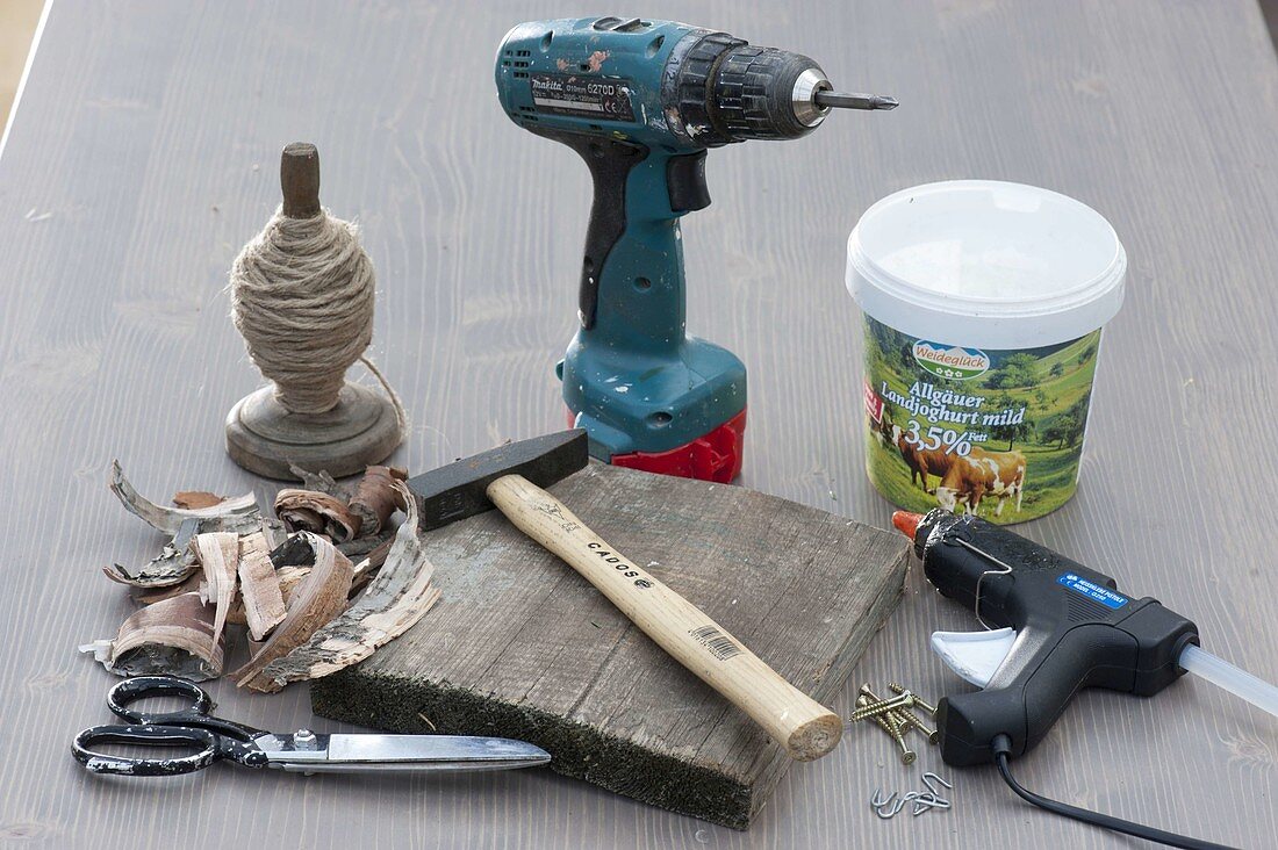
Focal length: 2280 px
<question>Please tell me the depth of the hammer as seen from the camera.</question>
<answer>Approximately 104.5 cm.</answer>
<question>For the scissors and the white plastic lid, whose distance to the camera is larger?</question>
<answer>The white plastic lid.</answer>
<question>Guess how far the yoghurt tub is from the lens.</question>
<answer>Approximately 109.5 cm.</answer>
